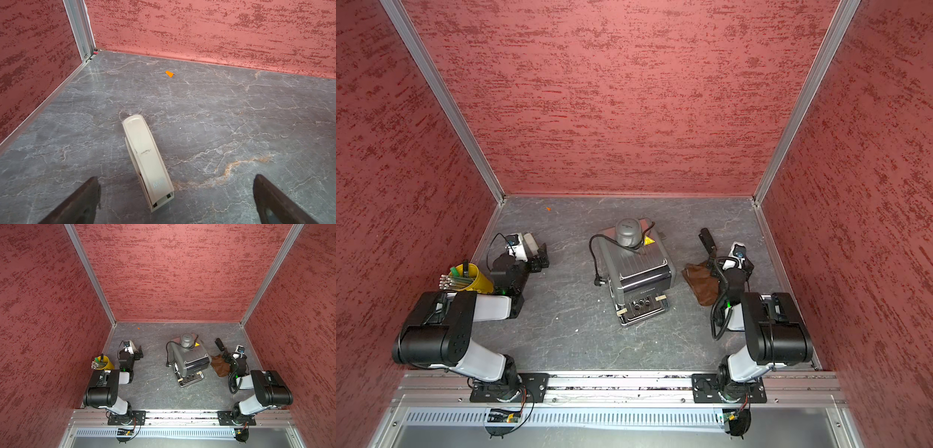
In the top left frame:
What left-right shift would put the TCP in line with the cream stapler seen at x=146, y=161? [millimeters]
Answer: Something like 33 millimeters left.
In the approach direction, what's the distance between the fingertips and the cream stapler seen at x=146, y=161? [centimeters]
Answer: Around 6.0 centimeters to go.
